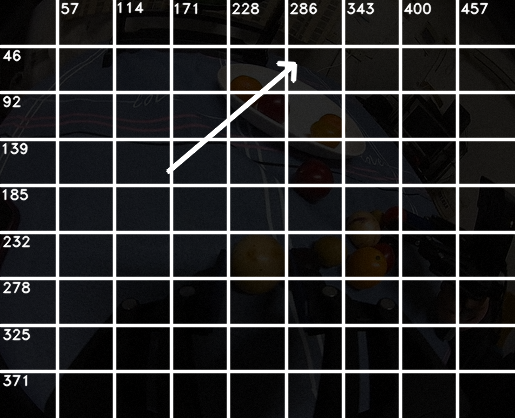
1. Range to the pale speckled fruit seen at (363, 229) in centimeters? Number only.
17.0
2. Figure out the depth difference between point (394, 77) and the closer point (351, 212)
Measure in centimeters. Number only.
81.8
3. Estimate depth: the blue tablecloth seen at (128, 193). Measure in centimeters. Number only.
12.3
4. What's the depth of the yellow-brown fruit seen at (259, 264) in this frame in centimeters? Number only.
10.0
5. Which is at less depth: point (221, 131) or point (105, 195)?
point (105, 195)
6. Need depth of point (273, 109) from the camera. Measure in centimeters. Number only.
21.2
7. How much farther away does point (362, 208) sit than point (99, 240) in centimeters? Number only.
12.9
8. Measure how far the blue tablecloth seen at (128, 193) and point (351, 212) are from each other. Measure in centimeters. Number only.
22.3
